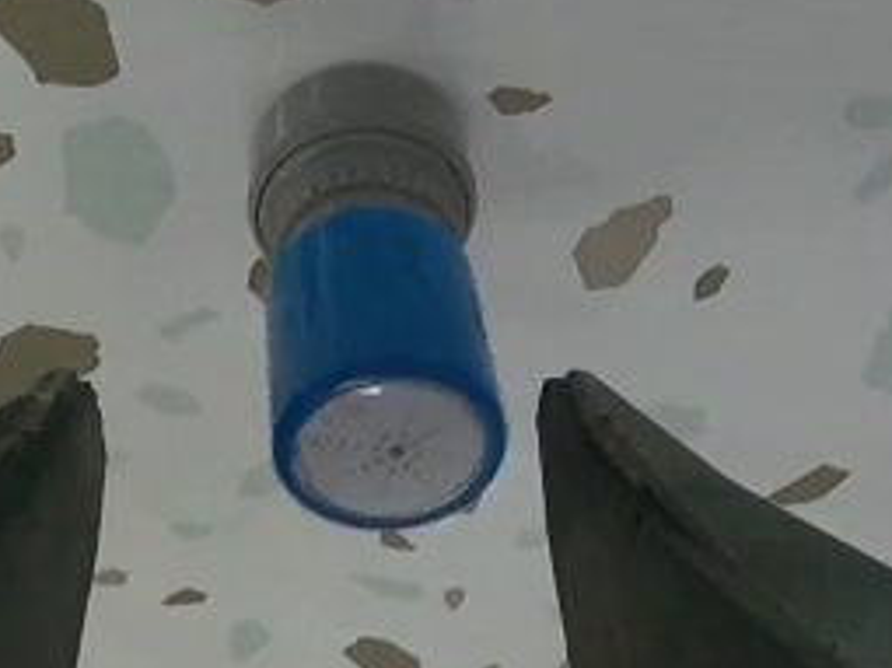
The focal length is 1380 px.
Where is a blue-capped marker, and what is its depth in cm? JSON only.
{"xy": [383, 372], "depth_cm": 15.5}
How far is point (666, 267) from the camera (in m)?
0.224
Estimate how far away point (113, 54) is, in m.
0.199
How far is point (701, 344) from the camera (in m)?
0.234
